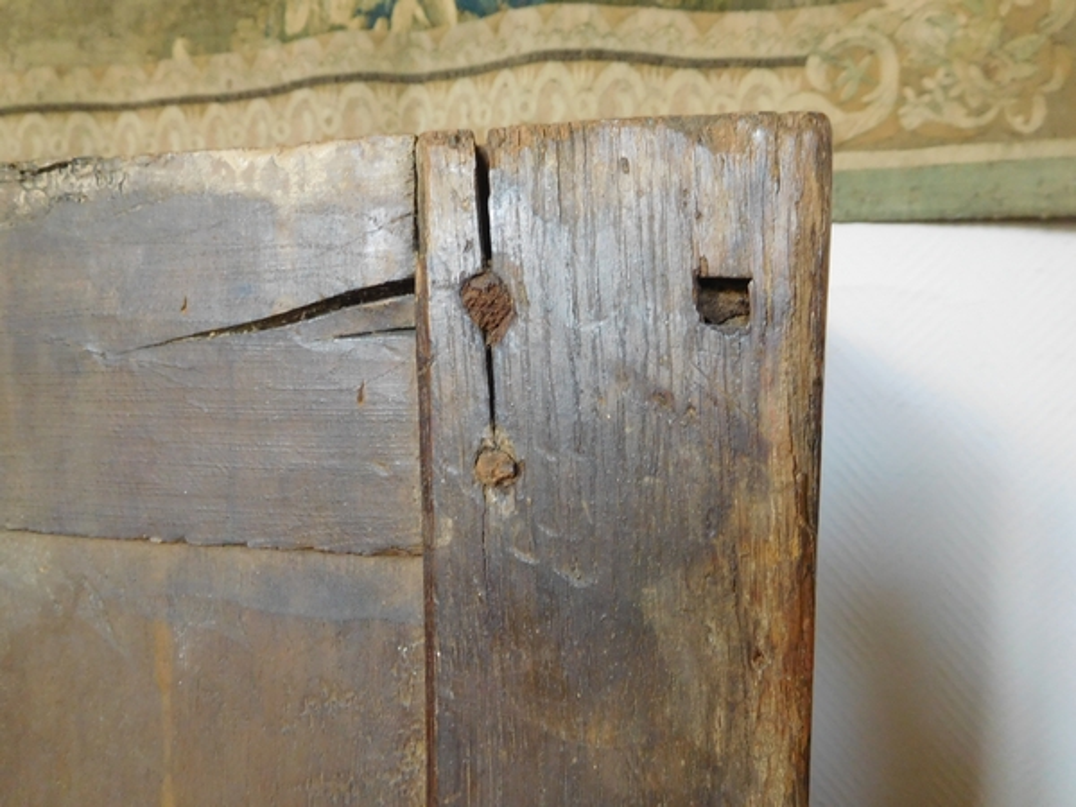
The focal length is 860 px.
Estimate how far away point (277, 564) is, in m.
0.178
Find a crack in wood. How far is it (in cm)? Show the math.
Pixel: (305, 312)
Opposite edges: (122, 352), (413, 291)
Apparent size = sqrt((413 - 122)**2 + (352 - 291)**2) = 297 px
Real size ~ 5.8 cm
Distance from the camera = focal length * real size / apparent size = 860 * 5.8 / 297 = 16.8 cm
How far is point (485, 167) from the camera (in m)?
0.158
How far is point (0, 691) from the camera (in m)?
0.199
